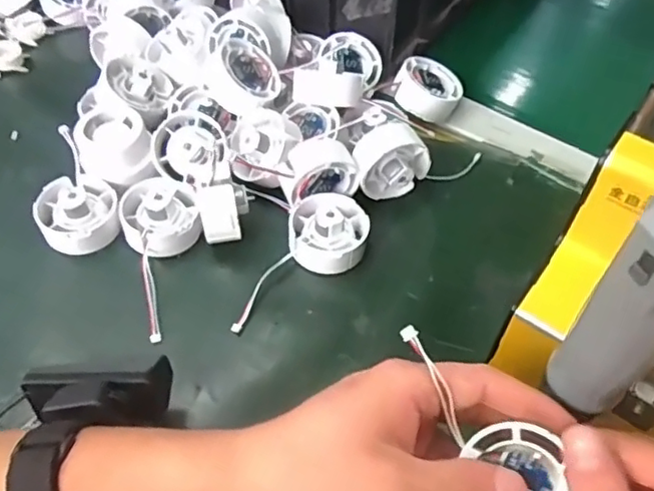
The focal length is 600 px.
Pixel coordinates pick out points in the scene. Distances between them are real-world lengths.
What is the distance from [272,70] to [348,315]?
0.665 ft

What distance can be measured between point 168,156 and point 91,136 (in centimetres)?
5.5

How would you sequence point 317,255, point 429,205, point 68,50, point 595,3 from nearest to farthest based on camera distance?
1. point 317,255
2. point 429,205
3. point 68,50
4. point 595,3

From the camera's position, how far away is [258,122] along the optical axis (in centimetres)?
45.1

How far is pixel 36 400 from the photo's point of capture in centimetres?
31.2

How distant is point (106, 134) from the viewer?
1.443 ft

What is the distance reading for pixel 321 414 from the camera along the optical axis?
0.254 meters

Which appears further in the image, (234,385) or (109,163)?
(109,163)

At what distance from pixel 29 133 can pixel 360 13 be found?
295 mm

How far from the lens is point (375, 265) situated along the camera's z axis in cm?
41.8

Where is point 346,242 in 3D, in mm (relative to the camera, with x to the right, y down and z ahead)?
(13, -2, 419)

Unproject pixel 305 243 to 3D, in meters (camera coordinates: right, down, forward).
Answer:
(-0.014, -0.001, 0.415)

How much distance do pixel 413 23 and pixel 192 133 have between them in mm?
230

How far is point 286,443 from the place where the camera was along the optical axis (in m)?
0.249

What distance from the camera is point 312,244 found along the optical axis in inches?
16.35

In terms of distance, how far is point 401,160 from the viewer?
1.424 ft

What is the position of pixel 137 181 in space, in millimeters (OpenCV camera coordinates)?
(-138, -46, 440)

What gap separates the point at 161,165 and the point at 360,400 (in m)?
0.271

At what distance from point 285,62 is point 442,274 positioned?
22.4 centimetres

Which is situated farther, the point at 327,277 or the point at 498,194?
the point at 498,194

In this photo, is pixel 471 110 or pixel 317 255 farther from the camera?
pixel 471 110

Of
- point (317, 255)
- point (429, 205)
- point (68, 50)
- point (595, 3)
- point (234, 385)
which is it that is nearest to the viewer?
point (234, 385)

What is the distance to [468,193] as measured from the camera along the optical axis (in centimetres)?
47.3
